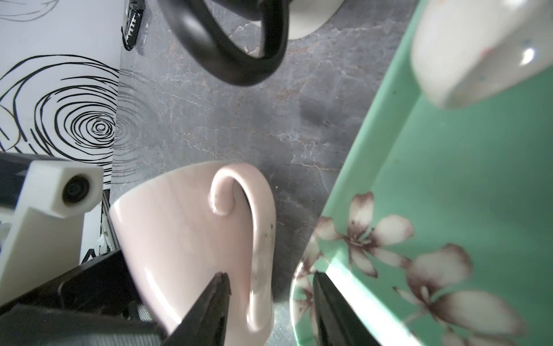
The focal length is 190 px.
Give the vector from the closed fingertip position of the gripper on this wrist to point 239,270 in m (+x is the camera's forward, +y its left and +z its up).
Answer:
(0.011, 0.016, 0.001)

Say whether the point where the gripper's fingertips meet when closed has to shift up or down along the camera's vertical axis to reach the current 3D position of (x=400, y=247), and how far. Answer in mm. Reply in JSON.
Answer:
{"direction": "up", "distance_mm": 19}

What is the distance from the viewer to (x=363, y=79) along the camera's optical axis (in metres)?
0.099

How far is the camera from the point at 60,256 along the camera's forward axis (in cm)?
13.5

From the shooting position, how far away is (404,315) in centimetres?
8.7

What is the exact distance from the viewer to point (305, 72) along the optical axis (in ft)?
0.396

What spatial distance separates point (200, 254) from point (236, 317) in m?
0.035

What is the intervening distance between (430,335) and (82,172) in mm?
214

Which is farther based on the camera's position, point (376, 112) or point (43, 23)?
point (43, 23)

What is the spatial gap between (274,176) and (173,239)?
7.3 centimetres

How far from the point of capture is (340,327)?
61 mm

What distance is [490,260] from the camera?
0.069 meters

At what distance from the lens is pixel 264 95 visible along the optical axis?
144mm

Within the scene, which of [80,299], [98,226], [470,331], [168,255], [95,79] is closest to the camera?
[470,331]

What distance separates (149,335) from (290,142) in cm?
12.4

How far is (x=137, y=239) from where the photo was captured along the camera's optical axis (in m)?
0.103

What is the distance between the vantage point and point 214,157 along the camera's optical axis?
190 mm

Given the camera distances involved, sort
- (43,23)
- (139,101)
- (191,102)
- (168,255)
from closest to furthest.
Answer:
(168,255) → (191,102) → (139,101) → (43,23)

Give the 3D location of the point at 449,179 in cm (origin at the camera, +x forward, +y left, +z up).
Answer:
(7.6, -7.0, -0.3)

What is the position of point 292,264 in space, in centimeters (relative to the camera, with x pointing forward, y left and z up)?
(13.2, -1.5, -5.9)

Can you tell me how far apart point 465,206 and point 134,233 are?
15.1cm

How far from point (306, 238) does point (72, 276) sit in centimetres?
15.4

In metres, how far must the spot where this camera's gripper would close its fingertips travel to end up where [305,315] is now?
0.037

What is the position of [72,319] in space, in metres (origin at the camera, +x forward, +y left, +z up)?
(0.095, 0.098, -0.068)

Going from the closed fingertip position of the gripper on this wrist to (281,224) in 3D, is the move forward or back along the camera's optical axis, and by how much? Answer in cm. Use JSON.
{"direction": "forward", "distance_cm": 4.3}

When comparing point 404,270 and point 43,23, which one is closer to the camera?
point 404,270

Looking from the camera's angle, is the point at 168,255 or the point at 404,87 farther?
the point at 168,255
